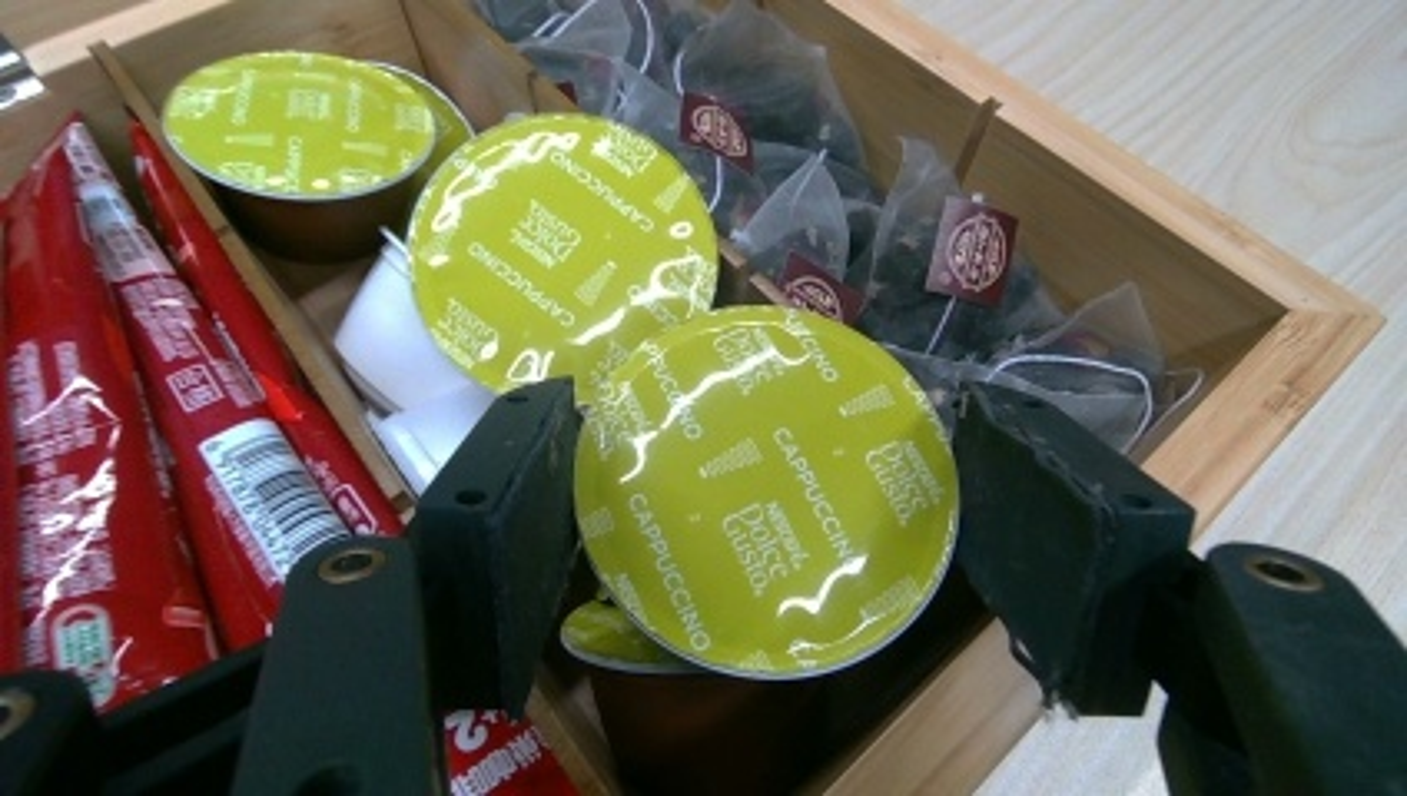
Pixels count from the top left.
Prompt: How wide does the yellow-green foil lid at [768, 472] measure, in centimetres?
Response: 4.5 centimetres

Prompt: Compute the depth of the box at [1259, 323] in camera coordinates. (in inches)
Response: 5.2 inches

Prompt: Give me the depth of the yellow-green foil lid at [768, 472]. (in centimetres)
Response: 8.5 centimetres

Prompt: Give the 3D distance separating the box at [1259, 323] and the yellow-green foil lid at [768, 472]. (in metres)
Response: 0.107 metres

